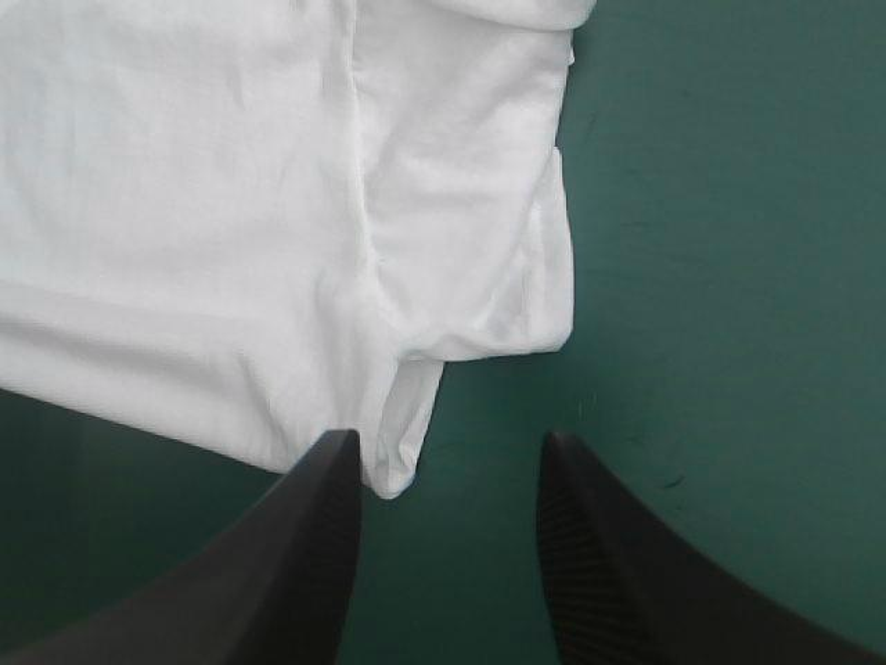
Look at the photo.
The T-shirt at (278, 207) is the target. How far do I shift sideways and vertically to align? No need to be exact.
Left 0.07 metres; up 0.01 metres
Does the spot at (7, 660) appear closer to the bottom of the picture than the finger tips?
Yes
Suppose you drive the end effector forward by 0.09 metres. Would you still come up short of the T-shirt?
Yes
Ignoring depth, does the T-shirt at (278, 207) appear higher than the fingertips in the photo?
Yes
